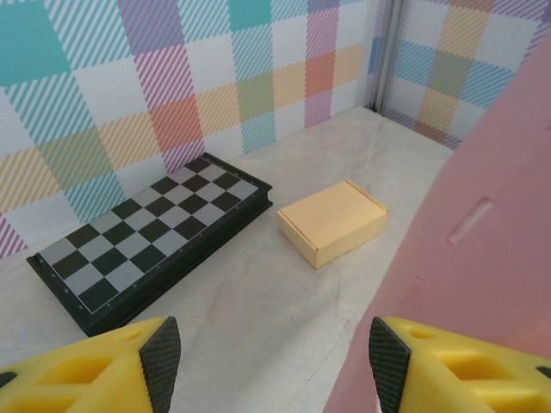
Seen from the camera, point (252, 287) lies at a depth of 49.6 centimeters.
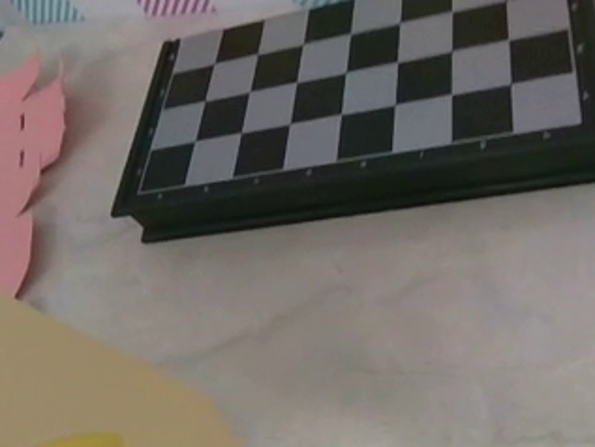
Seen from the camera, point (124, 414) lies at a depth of 26.7 centimeters.
